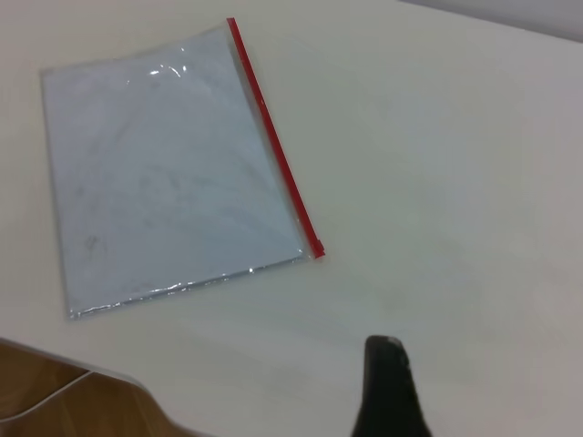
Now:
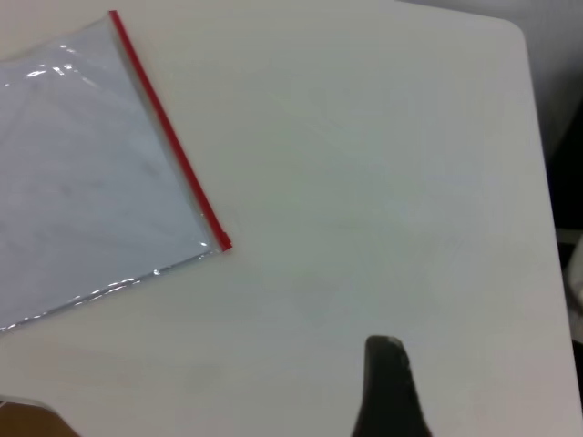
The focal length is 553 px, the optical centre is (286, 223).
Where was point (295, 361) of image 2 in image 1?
hidden
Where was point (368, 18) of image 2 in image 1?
[479, 40]
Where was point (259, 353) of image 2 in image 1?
[343, 362]
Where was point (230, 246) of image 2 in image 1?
[322, 253]
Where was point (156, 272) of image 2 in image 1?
[251, 270]
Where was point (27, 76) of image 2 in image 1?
[149, 73]
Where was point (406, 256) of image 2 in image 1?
[502, 284]
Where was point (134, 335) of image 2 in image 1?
[225, 328]
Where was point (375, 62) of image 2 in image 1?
[484, 85]
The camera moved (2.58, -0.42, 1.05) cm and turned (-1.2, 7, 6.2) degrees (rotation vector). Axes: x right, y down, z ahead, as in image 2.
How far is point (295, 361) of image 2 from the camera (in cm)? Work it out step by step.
In image 1: hidden, so can't triangulate
Estimated depth ≈ 47.1 cm
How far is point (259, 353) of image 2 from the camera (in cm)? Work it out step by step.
In image 1: (343, 362)
Lens distortion: small
With the camera's turn undone = (343, 362) rotated by (1.2, -7, -6.2) degrees = (289, 346)
Disparity in x = 289 - 259 = 30 px
Pixels from centre = 289 - 286 = 3 px
Depth = (focal length * move right - pixels from centre * move ahead) / disparity = (553 * 2.58 - 3 * 1.05) / 30 = (1426.74 - 3.15) / 30 = 1423.59 / 30 = 47.5 cm
